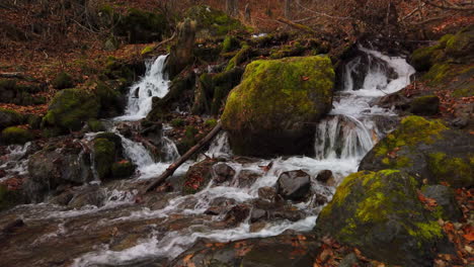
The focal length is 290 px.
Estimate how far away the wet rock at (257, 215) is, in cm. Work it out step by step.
Edge pixels: (250, 215), (266, 215)
True span ≈ 29.5 cm
Span in pixels = 266 - 250 = 16 px
Distance from the camera = focal length · true span / span in pixels = 290 · 29.5 / 16 = 534.7 cm
